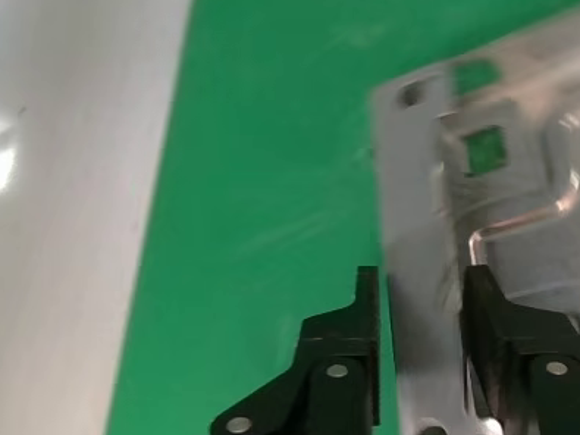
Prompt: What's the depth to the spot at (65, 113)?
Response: I'd say 16.8 in.

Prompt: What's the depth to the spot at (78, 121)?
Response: I'd say 16.5 in.

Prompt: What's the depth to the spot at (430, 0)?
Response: I'd say 8.6 in.

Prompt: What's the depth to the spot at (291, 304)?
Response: I'd say 8.1 in.

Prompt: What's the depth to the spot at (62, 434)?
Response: I'd say 13.7 in.

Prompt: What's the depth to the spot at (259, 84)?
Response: I'd say 9.3 in.

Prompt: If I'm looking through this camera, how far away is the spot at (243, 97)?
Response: 9.3 in.

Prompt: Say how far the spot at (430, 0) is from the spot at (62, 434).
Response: It comes to 11.1 in.

